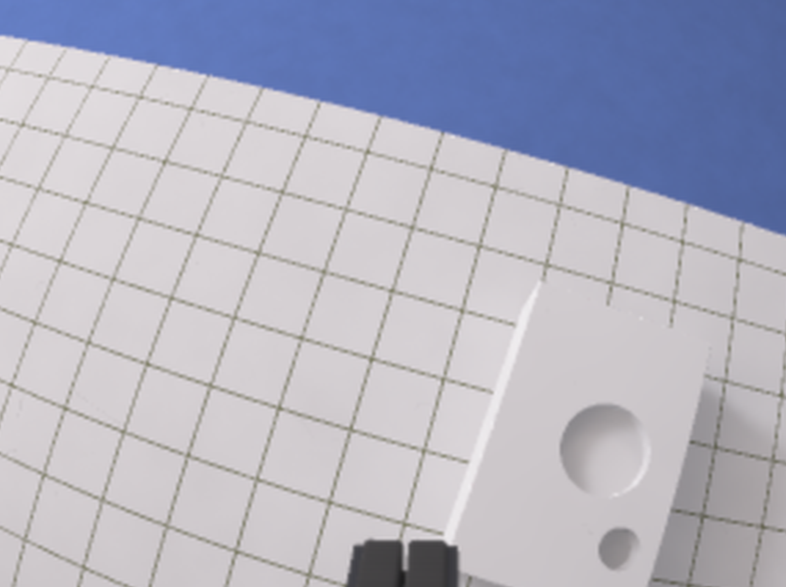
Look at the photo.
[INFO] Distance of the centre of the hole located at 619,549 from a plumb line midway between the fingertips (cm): 10.5
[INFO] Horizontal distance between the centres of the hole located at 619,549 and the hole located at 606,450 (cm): 4.9
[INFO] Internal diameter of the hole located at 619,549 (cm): 2.2
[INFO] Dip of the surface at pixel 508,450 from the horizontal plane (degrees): 0
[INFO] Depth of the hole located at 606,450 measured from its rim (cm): 0.9
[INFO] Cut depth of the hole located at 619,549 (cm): 1.5
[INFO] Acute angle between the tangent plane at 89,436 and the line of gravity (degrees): 90
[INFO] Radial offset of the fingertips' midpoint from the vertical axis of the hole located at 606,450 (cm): 10.8
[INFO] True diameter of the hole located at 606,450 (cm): 4.6
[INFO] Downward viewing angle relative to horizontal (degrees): 72
